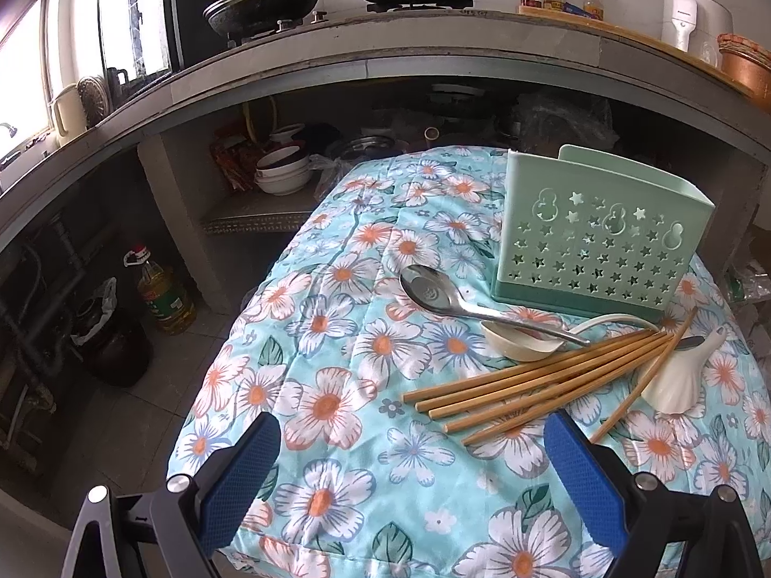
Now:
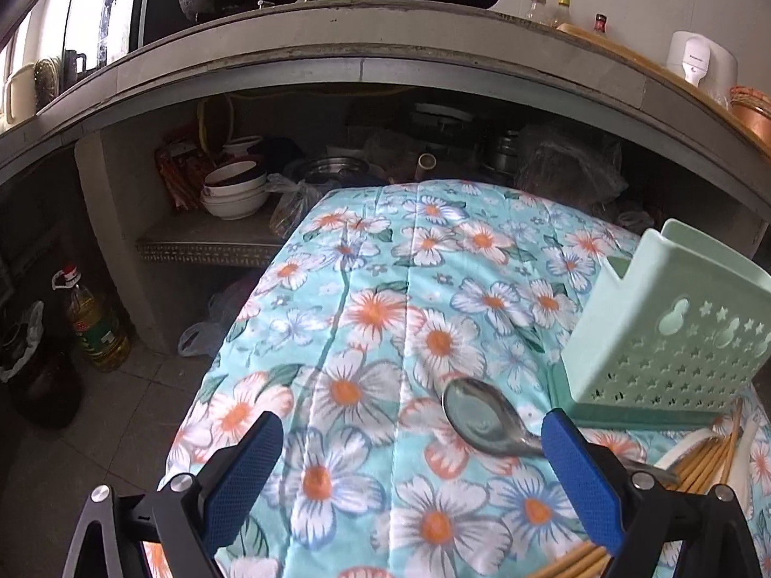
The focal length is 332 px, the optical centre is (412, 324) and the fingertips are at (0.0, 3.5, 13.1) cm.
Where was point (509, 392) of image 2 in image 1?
[455, 277]
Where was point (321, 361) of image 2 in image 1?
[331, 261]
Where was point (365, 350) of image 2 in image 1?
[358, 253]
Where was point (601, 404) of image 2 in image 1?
[522, 284]
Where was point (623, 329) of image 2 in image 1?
[509, 218]
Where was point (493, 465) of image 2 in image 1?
[430, 316]
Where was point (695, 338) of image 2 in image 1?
[580, 224]
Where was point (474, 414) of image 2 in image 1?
[422, 286]
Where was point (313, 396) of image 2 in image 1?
[323, 277]
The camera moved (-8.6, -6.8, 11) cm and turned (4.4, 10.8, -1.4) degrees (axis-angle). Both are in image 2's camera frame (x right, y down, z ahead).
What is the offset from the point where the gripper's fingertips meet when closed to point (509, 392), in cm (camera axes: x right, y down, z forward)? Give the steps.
In image 1: (455, 277)
Lens distortion: small
Without the rotation = (455, 277) rotated by (-4.4, -10.8, 1.4) degrees = (393, 303)
Disparity in x = 393 - 509 = -116 px
Pixels from centre = 393 - 412 = -19 px
Depth = (focal length * move right - pixels from centre * move ahead) / disparity = (332 * (-8.6) - (-19) * 11) / (-116) = (-2855.2 - (-209)) / (-116) = -2646.2 / (-116) = 22.8 cm
Right of the camera ≈ 7.0 cm
Down from the camera ≈ 4.9 cm
Offset = (right, down, depth) - fingertips = (7.0, 4.9, 22.8) - (0.0, 3.5, 13.1) = (7.0, 1.4, 9.7) cm
Between the fingers? no
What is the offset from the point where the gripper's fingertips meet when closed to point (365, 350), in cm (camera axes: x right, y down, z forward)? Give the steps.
In image 1: (358, 253)
Lens distortion: small
Without the rotation = (358, 253) rotated by (-4.4, -10.8, 1.4) degrees = (294, 274)
Disparity in y = 274 - 350 = -76 px
Pixels from centre = 274 - 324 = -50 px
Depth = (focal length * move down - pixels from centre * move ahead) / disparity = (332 * (-6.8) - (-50) * 11) / (-76) = (-2257.6 - (-550)) / (-76) = -1707.6 / (-76) = 22.5 cm
Right of the camera = (x - centre x) * depth / focal length = (365 - 412) * 22.5 / 332 = -3.2 cm
Down from the camera = (y - centre y) * depth / focal length = (350 - 324) * 22.5 / 332 = 1.8 cm
Offset = (right, down, depth) - fingertips = (-3.2, 1.8, 22.5) - (0.0, 3.5, 13.1) = (-3.2, -1.7, 9.4) cm
Between the fingers? no
